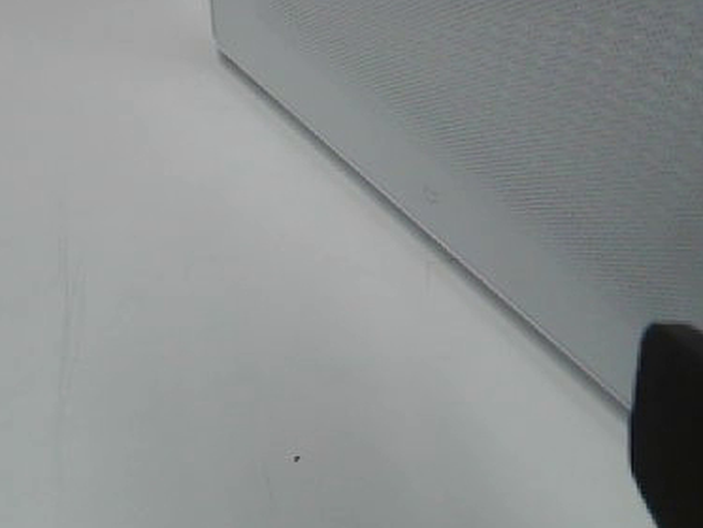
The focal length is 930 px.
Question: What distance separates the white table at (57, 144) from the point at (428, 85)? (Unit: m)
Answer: 0.214

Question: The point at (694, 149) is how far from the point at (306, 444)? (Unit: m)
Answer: 0.190

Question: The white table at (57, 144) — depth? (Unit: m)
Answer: 0.488

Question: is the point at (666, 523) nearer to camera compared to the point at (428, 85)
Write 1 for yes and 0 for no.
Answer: 1

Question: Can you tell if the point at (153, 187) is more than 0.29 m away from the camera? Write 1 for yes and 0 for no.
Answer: 1

